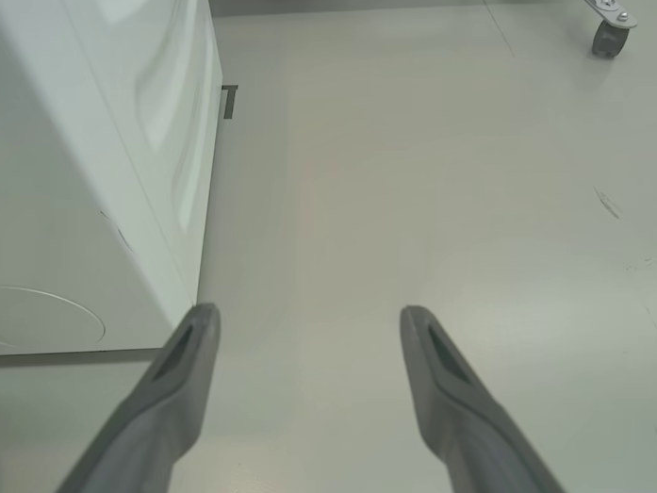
Tell me how far into the scene the caster wheel at x=607, y=37 sits, measured from the camera. Measure in mm. Tell me briefly.
=> It's roughly 706mm from the lens.
Depth of the point at x=76, y=489 from the viewer, in mm? Tell me briefly.
=> The point at x=76, y=489 sits about 58mm away.
Compute the depth of the washing machine at x=17, y=172 in camera coordinates. Measure in mm. Tell me briefly.
=> Estimated at 211mm.
Say which is nearer to the lens: the point at x=465, y=253 or the point at x=331, y=361. Tell me briefly.
=> The point at x=331, y=361, by the look of it.
How far away from the viewer does the point at x=6, y=304 sit, in mm? Tell me briefly.
=> 300mm or so.
What depth would a depth sensor at the camera report for the point at x=199, y=49, in mm? Tell me briefly.
=> Close to 490mm.
